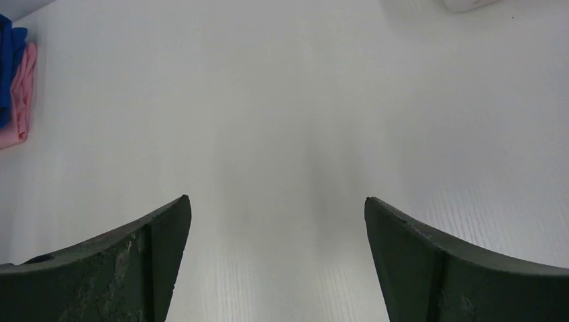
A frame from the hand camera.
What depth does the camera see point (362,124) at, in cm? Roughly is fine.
31 centimetres

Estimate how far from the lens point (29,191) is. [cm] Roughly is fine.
46 centimetres

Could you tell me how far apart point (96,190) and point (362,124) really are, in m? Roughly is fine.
0.37 metres

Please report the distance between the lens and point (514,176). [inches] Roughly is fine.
10 inches

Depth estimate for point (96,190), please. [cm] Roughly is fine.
41 centimetres

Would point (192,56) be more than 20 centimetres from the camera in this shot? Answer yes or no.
yes

